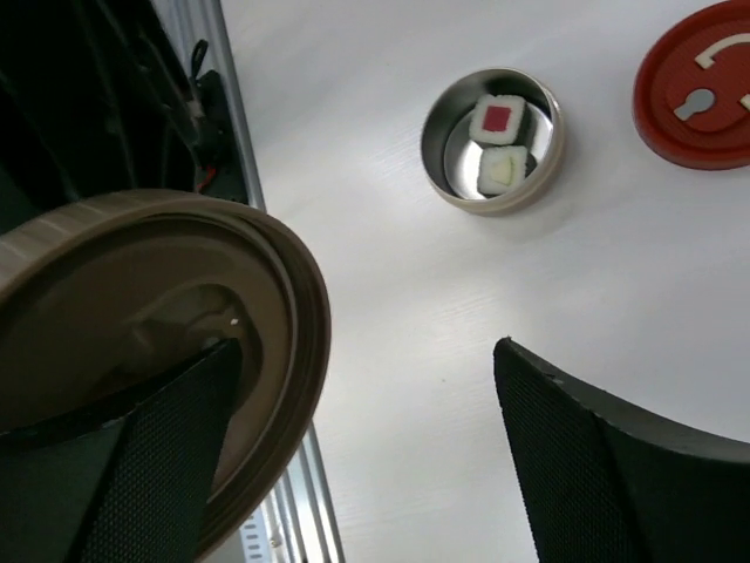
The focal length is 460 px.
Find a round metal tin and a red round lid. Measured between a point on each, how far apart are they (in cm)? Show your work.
Round metal tin: at (461, 162), depth ≈ 42.3 cm
Red round lid: at (697, 82), depth ≈ 32.5 cm
Offset in the image plane ≈ 15.5 cm
Depth offset = 42.3 − 32.5 = 9.8 cm
Straight-line distance = √(offset in the image plane² + depth offset²) = √(15.5² + 9.8²) = 18.3 cm
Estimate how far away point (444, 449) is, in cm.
41.5
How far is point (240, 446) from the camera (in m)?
0.15
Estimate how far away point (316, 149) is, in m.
0.51
